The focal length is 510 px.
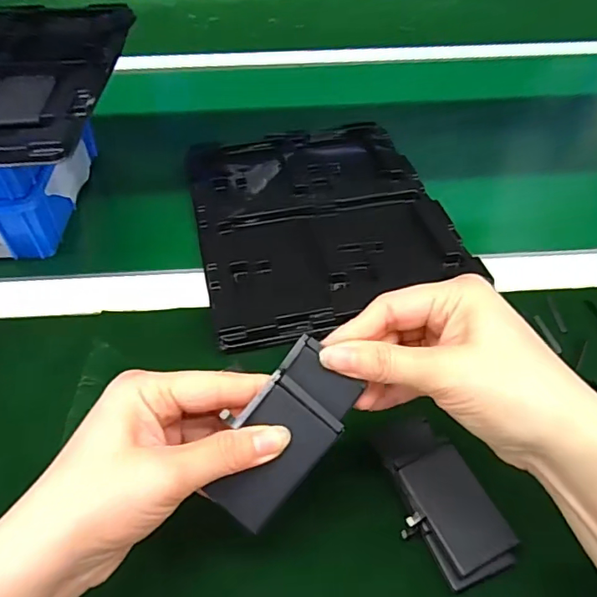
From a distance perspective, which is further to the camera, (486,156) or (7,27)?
(486,156)

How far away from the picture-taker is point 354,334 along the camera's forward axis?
0.817 feet

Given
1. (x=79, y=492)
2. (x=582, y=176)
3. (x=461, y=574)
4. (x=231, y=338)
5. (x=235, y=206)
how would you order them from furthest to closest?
1. (x=582, y=176)
2. (x=235, y=206)
3. (x=231, y=338)
4. (x=461, y=574)
5. (x=79, y=492)

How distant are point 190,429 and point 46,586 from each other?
93mm

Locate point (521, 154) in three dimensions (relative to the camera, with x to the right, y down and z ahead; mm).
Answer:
(362, -234, 833)

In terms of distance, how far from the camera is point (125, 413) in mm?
223

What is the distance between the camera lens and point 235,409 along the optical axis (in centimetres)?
24.5

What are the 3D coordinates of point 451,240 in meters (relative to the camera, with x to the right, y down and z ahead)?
(0.130, -0.049, 0.435)

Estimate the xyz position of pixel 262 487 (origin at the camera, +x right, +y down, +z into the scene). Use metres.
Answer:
(-0.017, 0.090, 0.243)

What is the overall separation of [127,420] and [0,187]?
0.27 metres

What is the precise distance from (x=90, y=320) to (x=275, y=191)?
0.21m

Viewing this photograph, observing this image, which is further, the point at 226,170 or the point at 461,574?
the point at 226,170

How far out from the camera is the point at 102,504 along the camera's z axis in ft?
0.63

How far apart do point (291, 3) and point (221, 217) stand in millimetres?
620

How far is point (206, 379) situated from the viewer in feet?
0.80

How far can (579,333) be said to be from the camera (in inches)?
15.10

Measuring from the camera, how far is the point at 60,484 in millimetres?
203

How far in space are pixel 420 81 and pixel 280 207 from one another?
44.3cm

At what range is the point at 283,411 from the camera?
246mm

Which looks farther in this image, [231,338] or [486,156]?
[486,156]

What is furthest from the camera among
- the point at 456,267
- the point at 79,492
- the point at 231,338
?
the point at 456,267

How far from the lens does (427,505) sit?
0.29 metres

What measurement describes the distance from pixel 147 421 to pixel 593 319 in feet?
1.11
